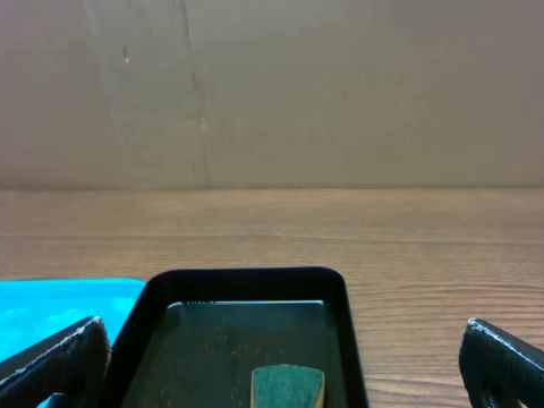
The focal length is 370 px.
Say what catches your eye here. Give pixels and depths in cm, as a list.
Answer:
- green-and-yellow sponge [288, 383]: 25.9 cm
- glossy black tray [240, 281]: 36.9 cm
- cardboard wall [286, 92]: 56.3 cm

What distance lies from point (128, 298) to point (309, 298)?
192 mm

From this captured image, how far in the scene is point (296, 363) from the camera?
1.011 ft

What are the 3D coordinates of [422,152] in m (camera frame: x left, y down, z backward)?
(-0.243, -0.083, -0.587)

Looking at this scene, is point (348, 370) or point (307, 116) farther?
point (307, 116)

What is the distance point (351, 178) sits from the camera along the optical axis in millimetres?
621

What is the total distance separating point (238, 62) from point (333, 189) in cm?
25.5

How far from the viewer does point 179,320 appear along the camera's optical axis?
0.361m

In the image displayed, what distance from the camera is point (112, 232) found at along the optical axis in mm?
532

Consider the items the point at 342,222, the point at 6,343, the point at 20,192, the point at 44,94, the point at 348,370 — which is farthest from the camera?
the point at 20,192

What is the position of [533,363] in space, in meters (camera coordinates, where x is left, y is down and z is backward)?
(-0.049, 0.030, -0.067)

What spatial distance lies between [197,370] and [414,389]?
0.572ft

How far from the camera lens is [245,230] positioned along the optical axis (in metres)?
0.519

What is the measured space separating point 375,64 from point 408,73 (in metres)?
0.051

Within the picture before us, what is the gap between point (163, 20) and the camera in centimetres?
53.0

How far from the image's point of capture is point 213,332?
344 millimetres

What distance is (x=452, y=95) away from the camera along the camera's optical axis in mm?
540

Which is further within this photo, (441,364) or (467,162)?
(467,162)
